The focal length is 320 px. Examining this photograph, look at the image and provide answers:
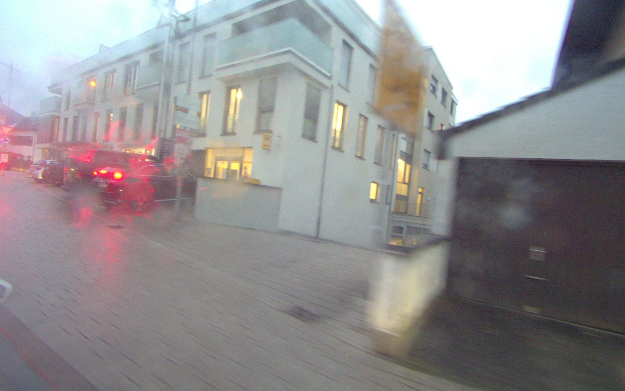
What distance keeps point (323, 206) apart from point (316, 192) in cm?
94

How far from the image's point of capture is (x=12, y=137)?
25177 millimetres

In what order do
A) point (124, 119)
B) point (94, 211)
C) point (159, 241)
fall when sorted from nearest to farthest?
point (159, 241) < point (94, 211) < point (124, 119)

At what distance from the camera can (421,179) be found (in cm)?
2682

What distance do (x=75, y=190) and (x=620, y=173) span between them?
15.8m

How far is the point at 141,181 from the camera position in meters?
10.5

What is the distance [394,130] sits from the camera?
15.2ft

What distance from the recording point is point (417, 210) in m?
26.5

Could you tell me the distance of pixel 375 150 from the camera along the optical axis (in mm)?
20678

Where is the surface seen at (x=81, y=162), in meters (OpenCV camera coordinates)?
(-9.05, -1.57, 12.50)

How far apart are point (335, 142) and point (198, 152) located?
24.8ft

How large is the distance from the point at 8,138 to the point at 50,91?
41.8 ft

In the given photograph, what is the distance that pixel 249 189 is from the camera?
490 inches

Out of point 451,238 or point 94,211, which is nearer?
point 451,238

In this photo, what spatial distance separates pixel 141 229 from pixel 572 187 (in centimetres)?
917

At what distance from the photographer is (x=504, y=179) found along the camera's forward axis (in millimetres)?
5104

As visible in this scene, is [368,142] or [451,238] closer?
[451,238]

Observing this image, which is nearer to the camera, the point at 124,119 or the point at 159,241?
the point at 159,241

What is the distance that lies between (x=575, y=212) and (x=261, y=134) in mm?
12416

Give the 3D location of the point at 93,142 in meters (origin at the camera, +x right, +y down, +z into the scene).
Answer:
(-18.70, -5.04, 27.26)

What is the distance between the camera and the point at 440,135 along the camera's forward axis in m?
5.46

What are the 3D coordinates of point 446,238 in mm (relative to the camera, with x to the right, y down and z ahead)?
(2225, 549, 5400)

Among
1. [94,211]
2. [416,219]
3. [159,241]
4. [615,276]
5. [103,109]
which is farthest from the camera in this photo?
[103,109]
